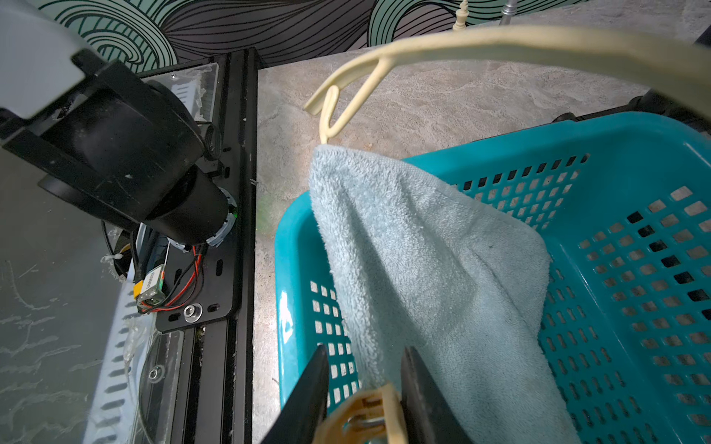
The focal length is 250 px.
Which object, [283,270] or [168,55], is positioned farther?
[168,55]

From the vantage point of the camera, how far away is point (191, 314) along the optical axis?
0.22m

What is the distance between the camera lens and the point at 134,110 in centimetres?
14.9

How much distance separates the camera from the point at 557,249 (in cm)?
22.9

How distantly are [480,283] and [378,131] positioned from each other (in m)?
0.21

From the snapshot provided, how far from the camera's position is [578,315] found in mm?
203

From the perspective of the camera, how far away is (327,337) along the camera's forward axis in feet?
0.46

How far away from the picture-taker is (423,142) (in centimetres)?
30.5

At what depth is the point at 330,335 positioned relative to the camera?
145mm

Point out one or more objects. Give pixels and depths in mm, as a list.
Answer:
- orange pin (385, 408): 81 mm
- blue towel (424, 261): 164 mm
- basket (615, 128): 168 mm

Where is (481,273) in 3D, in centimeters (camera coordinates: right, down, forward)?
(9.3, 3.9, 19.5)

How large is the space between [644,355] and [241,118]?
47.0cm

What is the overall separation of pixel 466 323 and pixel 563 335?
87mm

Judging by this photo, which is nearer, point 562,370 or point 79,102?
point 79,102

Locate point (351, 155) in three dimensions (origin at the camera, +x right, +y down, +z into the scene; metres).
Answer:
(-0.006, -0.034, 0.141)

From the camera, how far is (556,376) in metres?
0.19

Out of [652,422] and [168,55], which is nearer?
[652,422]

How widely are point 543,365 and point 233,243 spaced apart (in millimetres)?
275
